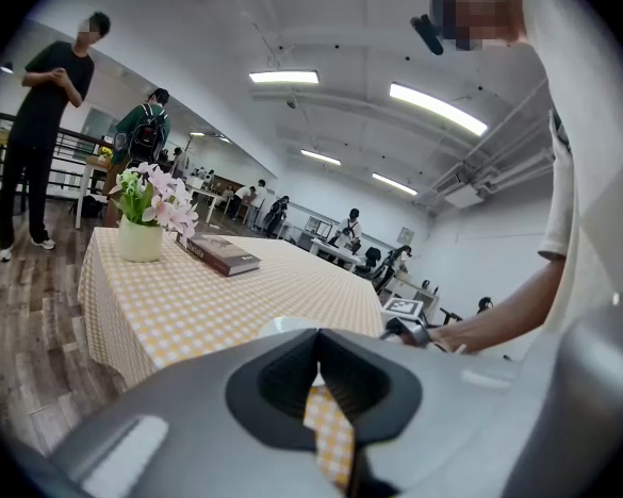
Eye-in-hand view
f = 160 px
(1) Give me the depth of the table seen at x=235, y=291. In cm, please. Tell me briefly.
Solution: The z-distance from the camera to the table seen at x=235, y=291 is 34.0cm.
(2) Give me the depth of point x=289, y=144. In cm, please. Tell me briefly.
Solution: The z-distance from the camera to point x=289, y=144 is 477.2cm.
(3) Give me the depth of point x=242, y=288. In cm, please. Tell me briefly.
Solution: The z-distance from the camera to point x=242, y=288 is 36.1cm.
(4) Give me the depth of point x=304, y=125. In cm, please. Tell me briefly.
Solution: The z-distance from the camera to point x=304, y=125 is 368.5cm.
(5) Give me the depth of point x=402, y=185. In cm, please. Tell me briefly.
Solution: The z-distance from the camera to point x=402, y=185 is 342.7cm.
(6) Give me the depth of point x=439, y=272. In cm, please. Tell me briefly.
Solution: The z-distance from the camera to point x=439, y=272 is 322.2cm.
